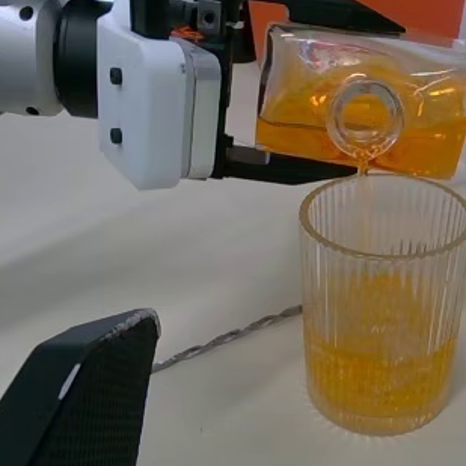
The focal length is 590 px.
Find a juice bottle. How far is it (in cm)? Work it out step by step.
Position in the image: (352, 100)
Edge pixels: (358, 164), (377, 38)
Span in pixels = √((377 − 358)² + (164 − 38)²) = 127 px
True span ≈ 5.0 cm
Depth = focal length × true span ÷ span in pixels = 590 × 5.0 ÷ 127 = 23.2 cm
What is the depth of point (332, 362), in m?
0.246
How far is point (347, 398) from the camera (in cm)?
25.2
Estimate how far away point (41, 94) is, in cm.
23.3
